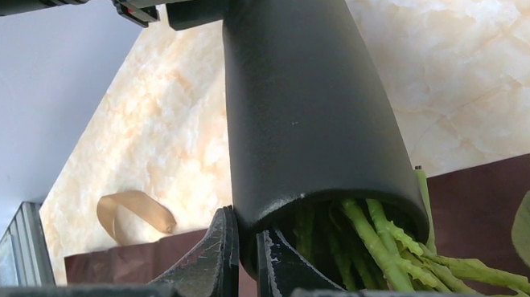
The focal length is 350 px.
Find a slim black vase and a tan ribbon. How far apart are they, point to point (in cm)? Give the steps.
Slim black vase: pixel (318, 146), depth ~ 12.1 cm
Tan ribbon: pixel (133, 200), depth ~ 42.6 cm
Difference in the image plane ~ 18.0 cm
Depth difference = 42.6 - 12.1 = 30.5 cm
Distance = sqrt(difference in the image plane**2 + depth difference**2) = sqrt(18.0**2 + 30.5**2) = 35.4 cm
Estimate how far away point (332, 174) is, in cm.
11.3
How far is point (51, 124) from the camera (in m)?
0.593
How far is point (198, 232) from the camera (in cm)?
35.5
